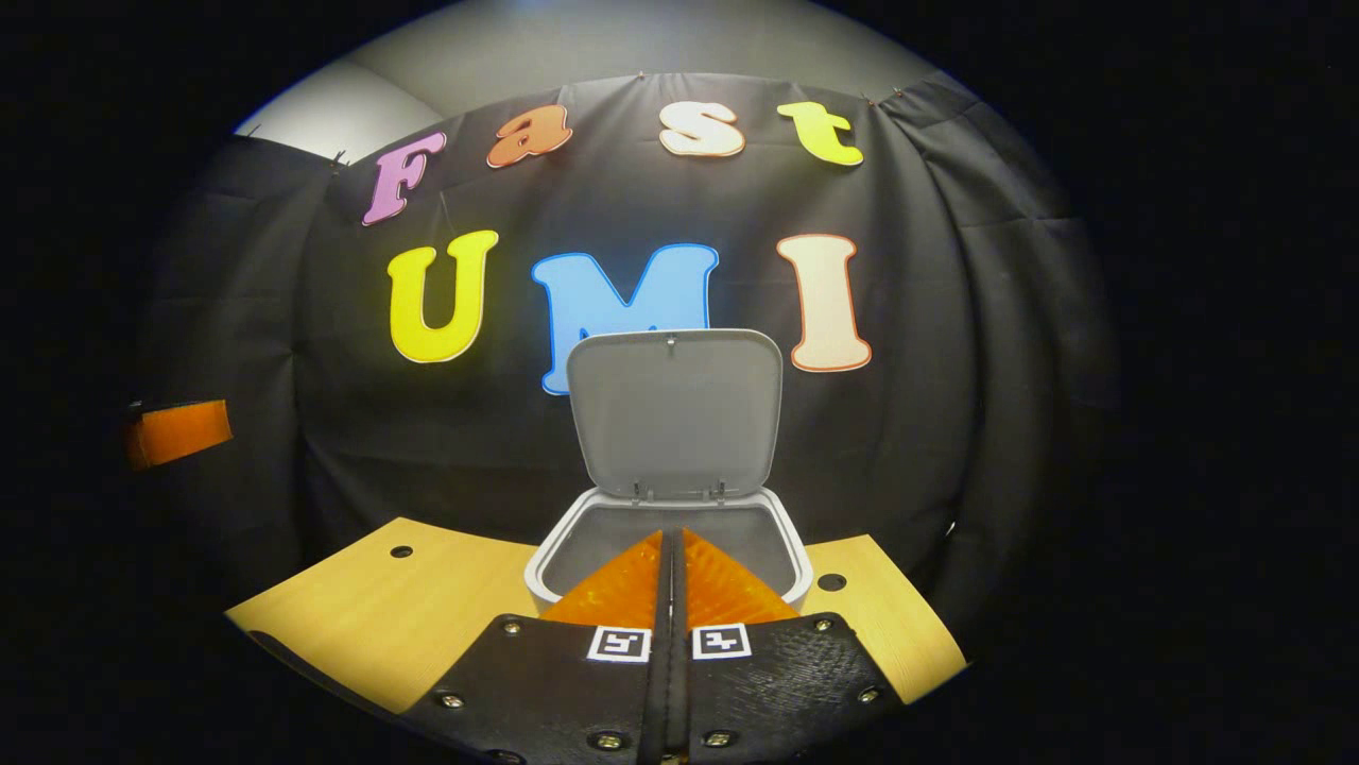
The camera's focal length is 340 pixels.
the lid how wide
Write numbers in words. twenty-one centimetres
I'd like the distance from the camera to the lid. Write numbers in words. thirty-two centimetres
